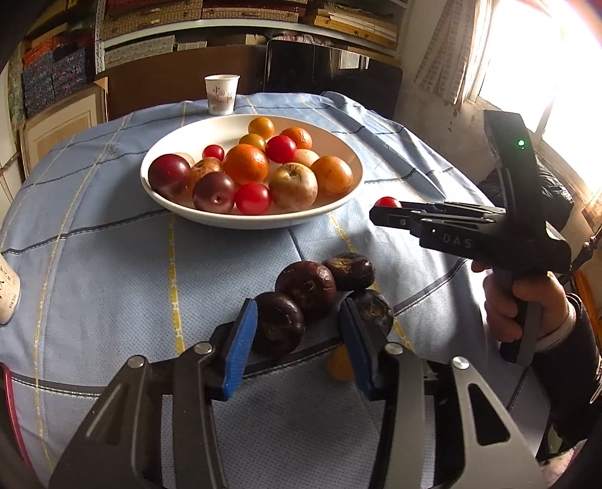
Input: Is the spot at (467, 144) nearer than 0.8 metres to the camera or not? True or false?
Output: False.
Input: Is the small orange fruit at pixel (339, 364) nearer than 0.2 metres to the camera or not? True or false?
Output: True.
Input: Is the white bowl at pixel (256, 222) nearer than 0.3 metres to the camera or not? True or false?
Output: True.
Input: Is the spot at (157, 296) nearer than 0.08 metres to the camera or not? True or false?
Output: False.
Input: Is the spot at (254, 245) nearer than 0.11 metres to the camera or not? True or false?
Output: False.
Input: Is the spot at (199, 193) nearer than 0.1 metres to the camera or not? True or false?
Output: False.
